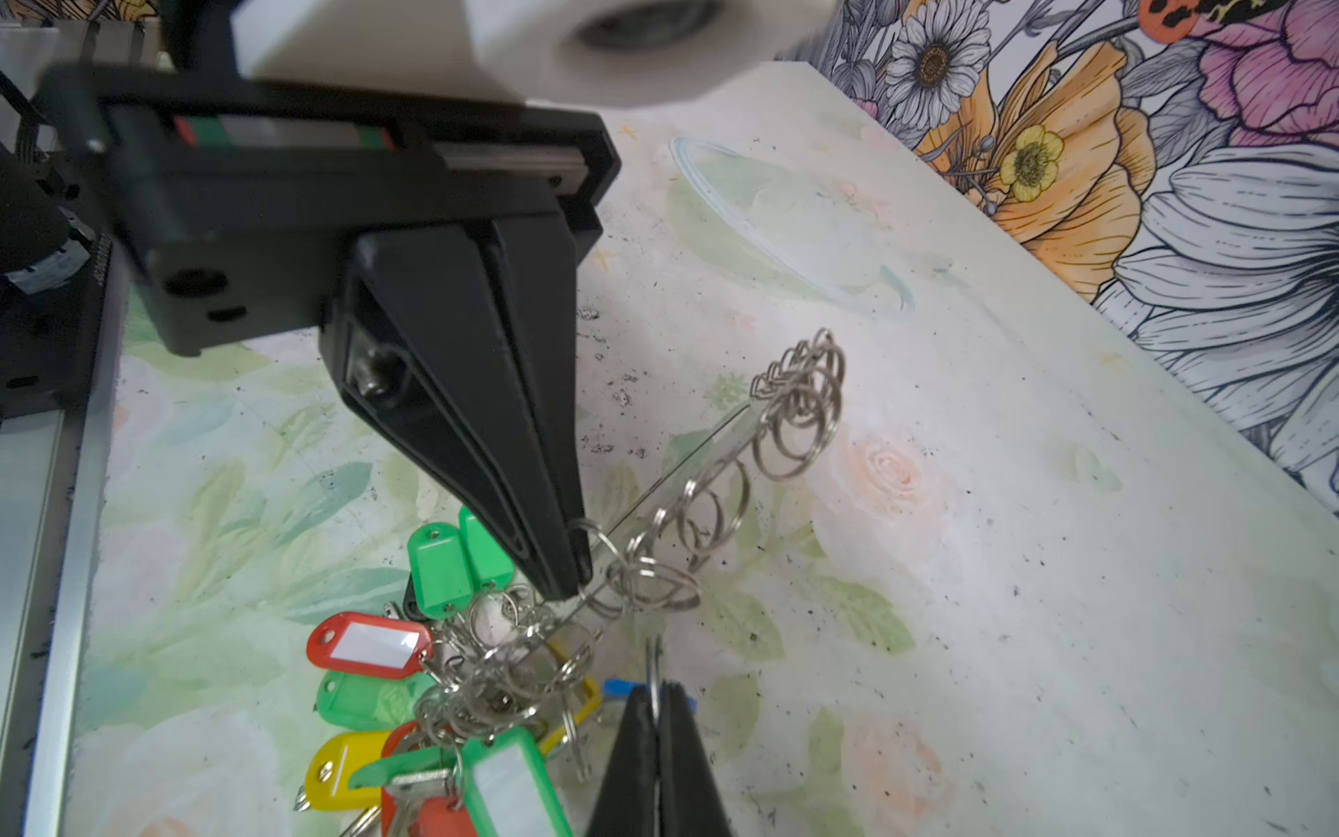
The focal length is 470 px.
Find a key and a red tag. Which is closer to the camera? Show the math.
Key: pixel (439, 565), depth ~ 21.1 cm
Red tag: pixel (356, 643), depth ~ 18.8 cm
Depths: 18.8 < 21.1
Closer: red tag
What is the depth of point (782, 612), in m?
0.233
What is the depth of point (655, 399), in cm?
28.9
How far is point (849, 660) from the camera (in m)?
0.227
